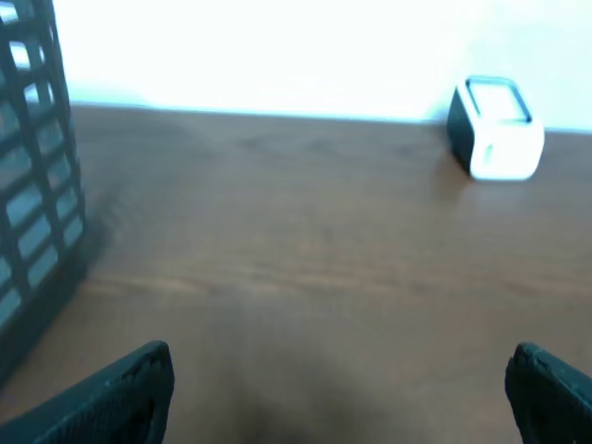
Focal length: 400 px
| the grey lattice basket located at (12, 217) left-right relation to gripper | Left |
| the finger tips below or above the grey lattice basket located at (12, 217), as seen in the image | Below |
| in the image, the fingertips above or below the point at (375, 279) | Below |
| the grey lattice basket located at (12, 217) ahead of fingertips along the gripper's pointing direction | 0.12 m |
